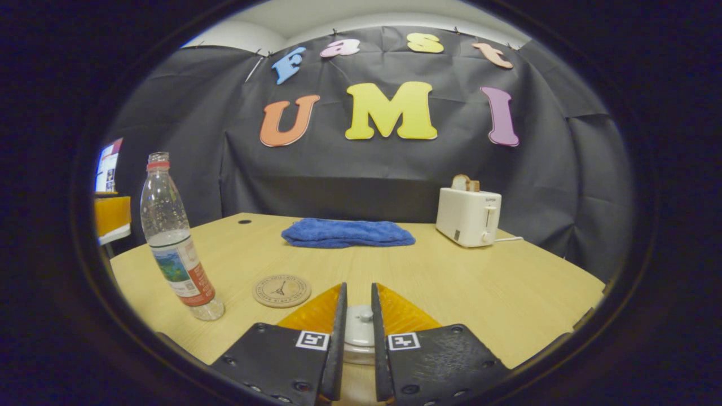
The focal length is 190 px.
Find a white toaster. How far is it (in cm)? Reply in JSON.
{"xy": [468, 217], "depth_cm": 42.7}
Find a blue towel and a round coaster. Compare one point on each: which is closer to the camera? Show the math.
Blue towel: pixel (348, 232), depth ≈ 49.0 cm
Round coaster: pixel (281, 290), depth ≈ 23.6 cm
Depths: 23.6 < 49.0
Answer: round coaster
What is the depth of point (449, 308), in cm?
20.8
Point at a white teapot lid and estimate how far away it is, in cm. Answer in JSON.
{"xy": [359, 334], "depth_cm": 8.7}
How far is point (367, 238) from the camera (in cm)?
48.1
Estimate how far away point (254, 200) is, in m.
0.862
